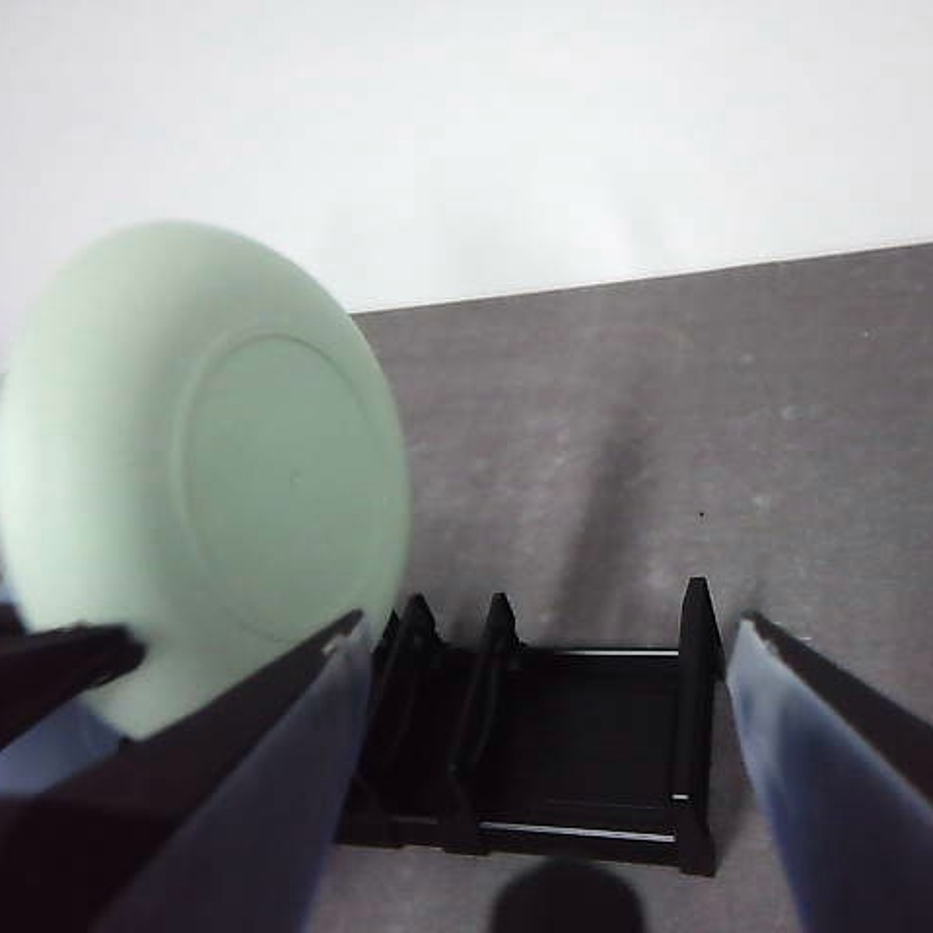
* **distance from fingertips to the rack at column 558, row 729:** 37.8 cm
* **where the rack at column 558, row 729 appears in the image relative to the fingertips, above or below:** below
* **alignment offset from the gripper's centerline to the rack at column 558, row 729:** 0.4 cm right, 24.4 cm down
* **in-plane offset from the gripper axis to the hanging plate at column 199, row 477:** 12.2 cm left, 4.2 cm down
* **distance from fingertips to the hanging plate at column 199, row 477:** 21.1 cm
